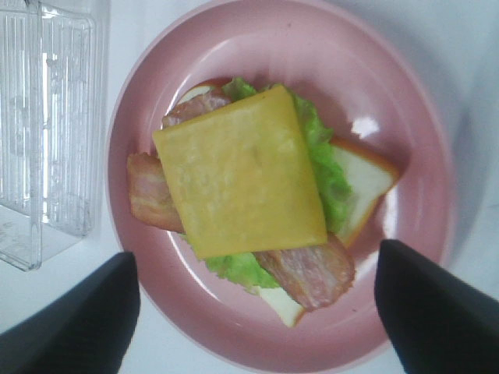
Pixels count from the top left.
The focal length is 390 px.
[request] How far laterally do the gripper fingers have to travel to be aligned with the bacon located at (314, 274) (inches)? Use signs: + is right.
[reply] 1.3
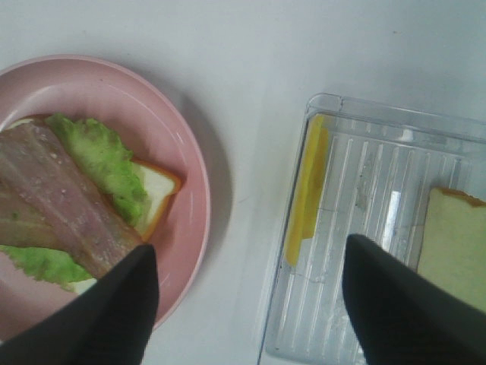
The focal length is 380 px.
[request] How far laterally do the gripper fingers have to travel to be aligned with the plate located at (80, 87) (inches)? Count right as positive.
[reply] -4.5
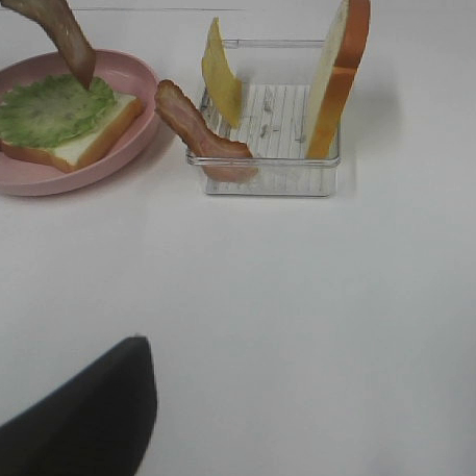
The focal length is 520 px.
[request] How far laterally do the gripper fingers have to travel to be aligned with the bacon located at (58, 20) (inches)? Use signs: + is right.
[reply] -8.0
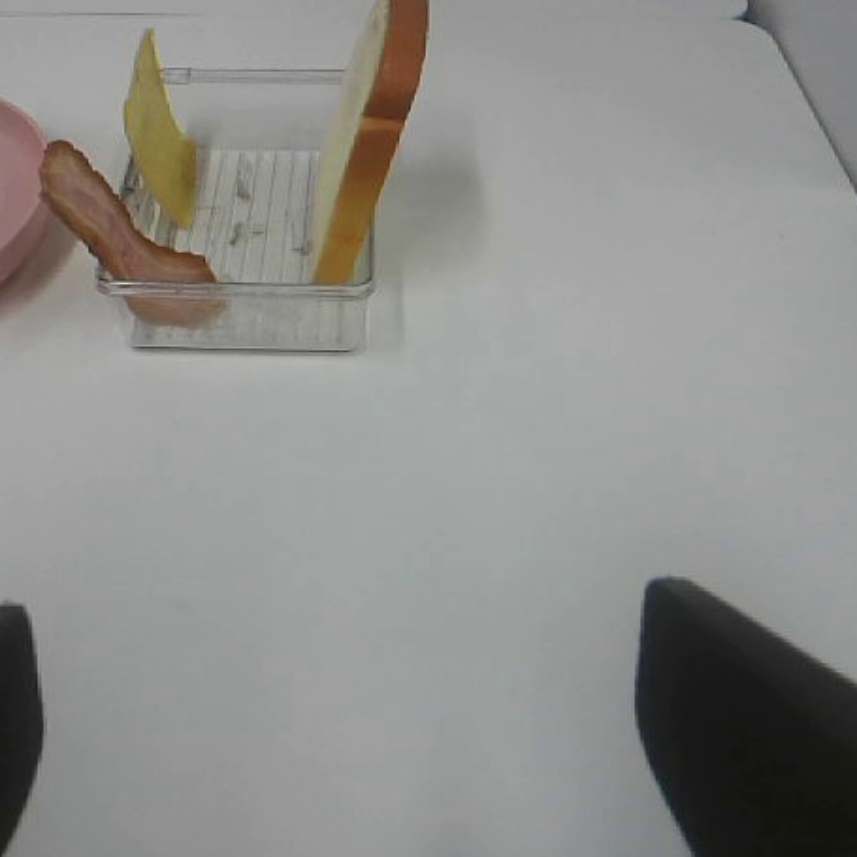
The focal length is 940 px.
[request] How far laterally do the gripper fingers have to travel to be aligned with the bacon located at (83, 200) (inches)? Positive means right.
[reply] -4.1
